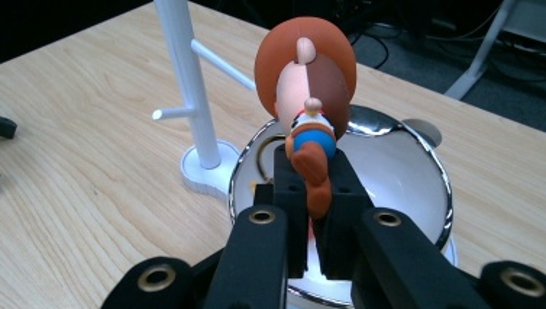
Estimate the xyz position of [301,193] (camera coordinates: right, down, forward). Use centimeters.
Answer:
(0.7, 1.0, 8.0)

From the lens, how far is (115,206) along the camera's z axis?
0.966 ft

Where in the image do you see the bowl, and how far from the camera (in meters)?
(409,164), 0.203 meters

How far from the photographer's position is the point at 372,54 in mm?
1633

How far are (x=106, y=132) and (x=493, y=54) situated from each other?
191.7 centimetres

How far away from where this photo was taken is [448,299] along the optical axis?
4.9 cm

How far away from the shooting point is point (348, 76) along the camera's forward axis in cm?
12.4

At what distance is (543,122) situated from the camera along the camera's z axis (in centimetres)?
128.2

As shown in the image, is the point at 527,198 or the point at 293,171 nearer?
the point at 293,171

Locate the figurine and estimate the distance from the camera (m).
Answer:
[306,77], 0.107 m

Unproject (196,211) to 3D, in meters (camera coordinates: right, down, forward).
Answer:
(-0.069, 0.051, 0.287)

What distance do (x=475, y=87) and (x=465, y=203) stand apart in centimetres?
144.3

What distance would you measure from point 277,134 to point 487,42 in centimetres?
149.3

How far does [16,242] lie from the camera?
0.900 ft

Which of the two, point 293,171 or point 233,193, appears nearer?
point 293,171

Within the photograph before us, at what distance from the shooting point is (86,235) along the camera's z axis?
0.902 ft

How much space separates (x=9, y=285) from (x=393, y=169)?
30.6cm

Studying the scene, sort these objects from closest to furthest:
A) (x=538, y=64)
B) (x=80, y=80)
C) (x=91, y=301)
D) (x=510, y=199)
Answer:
(x=91, y=301), (x=510, y=199), (x=80, y=80), (x=538, y=64)

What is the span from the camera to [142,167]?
326mm
